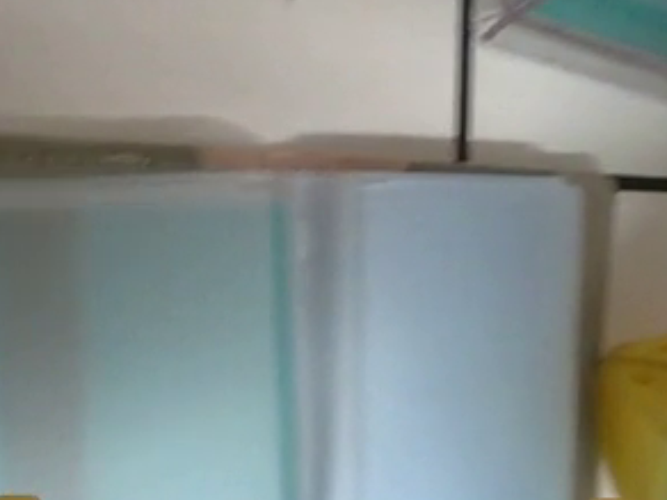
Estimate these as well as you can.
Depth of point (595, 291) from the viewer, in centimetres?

It's 20.7 cm away.

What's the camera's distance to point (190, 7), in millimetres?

152 mm or so.

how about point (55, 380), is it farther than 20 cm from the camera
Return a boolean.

False

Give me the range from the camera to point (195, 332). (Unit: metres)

It's about 0.148 m away.

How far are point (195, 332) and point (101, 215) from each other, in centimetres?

roughly 2.5 cm

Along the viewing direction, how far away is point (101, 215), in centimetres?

The depth is 14.0 cm.

